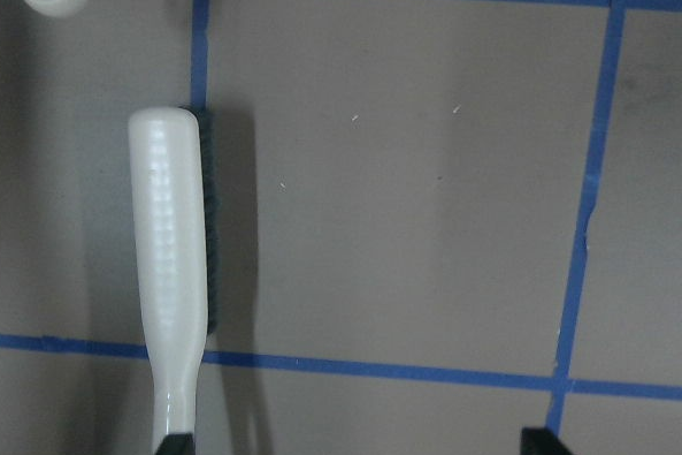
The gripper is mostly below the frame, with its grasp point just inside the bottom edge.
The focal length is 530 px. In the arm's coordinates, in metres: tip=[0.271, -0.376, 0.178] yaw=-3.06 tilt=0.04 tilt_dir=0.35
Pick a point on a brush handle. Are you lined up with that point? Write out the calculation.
Brush handle: pixel (165, 134)
Where the gripper would land: (349, 304)
Gap right in the picture ≈ -0.096 m
Gap up in the picture ≈ 0.105 m
Picture right, in the arm's axes = (cos(yaw), sin(yaw)) = (cos(-3.06), sin(-3.06)) = (-0.997, -0.082)
Picture up, in the arm's axes = (-sin(yaw), cos(yaw)) = (0.082, -0.997)
Move = gap right · picture right + gap up · picture up = -0.096 · (-0.997, -0.082) + 0.105 · (0.082, -0.997) = (0.104, -0.097) m
Goal = tip + move = (0.271, -0.376) + (0.104, -0.097) = (0.375, -0.473) m
Distance to move = √(0.104² + (-0.097)²) = 0.142 m
Lined up (within 0.02 m)? 0.142 ≥ 0.02, so no
